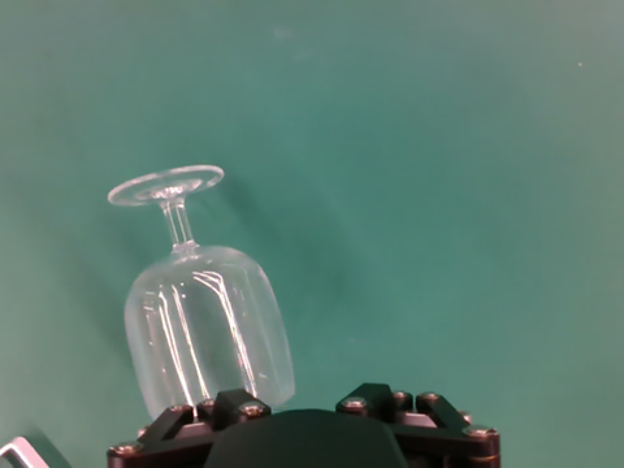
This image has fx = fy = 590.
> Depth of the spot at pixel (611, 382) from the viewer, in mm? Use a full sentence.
From the lens, the spot at pixel (611, 382) is about 392 millimetres away.
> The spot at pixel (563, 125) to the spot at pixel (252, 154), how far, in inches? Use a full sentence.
Measured point to point, the spot at pixel (563, 125) and the spot at pixel (252, 154) are 8.0 inches apart.
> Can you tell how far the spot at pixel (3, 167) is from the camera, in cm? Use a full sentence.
The depth of the spot at pixel (3, 167) is 37.8 centimetres.
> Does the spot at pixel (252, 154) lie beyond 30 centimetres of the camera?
Yes
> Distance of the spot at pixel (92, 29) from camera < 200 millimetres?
No
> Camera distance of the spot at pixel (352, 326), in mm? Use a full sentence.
The spot at pixel (352, 326) has a depth from the camera of 387 millimetres.
